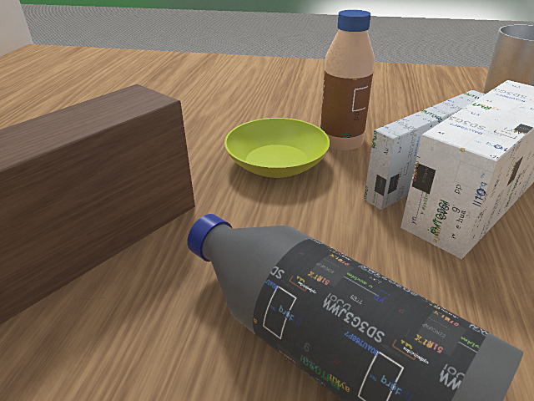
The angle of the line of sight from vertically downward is 54 deg.
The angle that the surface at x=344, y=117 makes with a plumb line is 0 deg.
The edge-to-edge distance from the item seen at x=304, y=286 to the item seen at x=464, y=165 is 9.7 centimeters.
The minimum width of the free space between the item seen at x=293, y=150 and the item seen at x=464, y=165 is 9.3 centimeters.
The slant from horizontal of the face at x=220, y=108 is 0 deg.
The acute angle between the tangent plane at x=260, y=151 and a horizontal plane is 1 deg.
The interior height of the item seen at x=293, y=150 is 2.2 centimeters.
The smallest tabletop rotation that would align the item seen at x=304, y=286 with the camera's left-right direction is 42 deg.
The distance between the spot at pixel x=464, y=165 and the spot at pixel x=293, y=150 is 19.4 centimeters.
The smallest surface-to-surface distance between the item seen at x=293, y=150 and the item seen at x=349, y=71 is 1.3 centimeters.
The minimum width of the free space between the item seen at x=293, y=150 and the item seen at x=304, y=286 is 9.3 centimeters.
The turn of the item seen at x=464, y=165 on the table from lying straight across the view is 44 deg.
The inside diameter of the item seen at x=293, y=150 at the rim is 10.0 centimeters.
